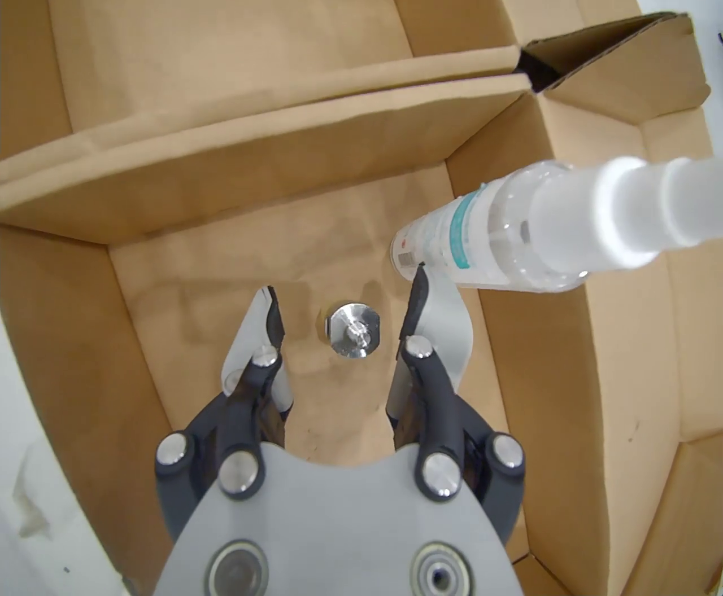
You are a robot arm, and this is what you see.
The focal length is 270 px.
**Question:** Relative to the camera, is the surface at x=552, y=311 nearer than the surface at x=497, y=61?
**Answer:** no

**Question:** please estimate depth for the surface at x=377, y=77
[centimetres]
**Answer:** 9.6

**Question:** What's the distance to the surface at x=303, y=217 from the camera position? [centimetres]
**Answer:** 15.7

**Question:** Identify the one closer to the camera: the surface at x=444, y=295 or the surface at x=375, y=240.
**Answer:** surface at x=444, y=295

**Question:** From this vantage point, how far off is the surface at x=450, y=157? [centimetres]
**Answer:** 16.4

**Question:** The surface at x=552, y=311 and the surface at x=497, y=61: distance? [centimetres]
**Answer:** 11.7

